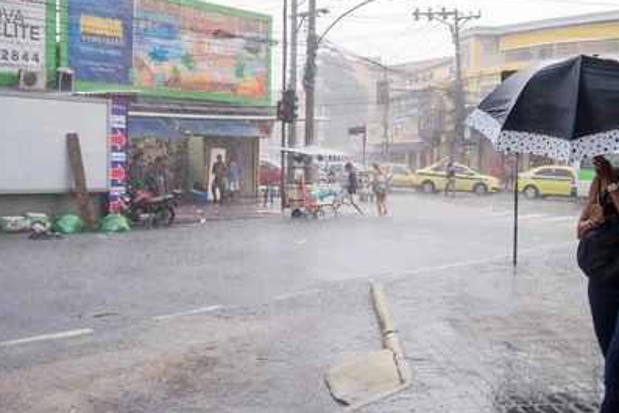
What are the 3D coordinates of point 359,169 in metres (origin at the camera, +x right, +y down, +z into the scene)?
(2.52, -1.88, 36.74)

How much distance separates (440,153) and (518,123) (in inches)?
2113

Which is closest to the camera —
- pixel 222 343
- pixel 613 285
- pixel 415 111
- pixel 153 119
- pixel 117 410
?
pixel 613 285

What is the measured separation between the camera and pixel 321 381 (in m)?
6.06

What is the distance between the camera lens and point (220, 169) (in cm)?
2815

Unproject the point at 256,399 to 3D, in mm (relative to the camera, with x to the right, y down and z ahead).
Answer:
(-403, 1476, 5578)

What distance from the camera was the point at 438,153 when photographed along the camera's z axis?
57880 millimetres

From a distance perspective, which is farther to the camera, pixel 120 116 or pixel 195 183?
pixel 195 183

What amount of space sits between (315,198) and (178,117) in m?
6.12

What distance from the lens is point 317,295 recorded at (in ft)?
32.6

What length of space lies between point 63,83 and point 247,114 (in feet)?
27.8

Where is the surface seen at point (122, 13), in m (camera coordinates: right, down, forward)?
(-6.29, -6.52, 25.43)

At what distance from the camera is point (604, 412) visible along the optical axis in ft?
11.8

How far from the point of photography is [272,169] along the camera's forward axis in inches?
1477

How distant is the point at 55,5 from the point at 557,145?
22.5 meters

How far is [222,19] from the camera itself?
2885 cm

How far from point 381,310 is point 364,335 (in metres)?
0.84

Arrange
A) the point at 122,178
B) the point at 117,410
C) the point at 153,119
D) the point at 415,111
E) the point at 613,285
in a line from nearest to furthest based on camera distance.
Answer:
the point at 613,285
the point at 117,410
the point at 122,178
the point at 153,119
the point at 415,111

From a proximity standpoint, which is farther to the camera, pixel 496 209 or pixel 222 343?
pixel 496 209

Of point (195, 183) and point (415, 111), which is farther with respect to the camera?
point (415, 111)

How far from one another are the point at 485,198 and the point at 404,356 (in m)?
29.4

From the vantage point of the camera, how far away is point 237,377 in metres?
6.16

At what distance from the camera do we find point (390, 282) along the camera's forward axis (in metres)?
10.5
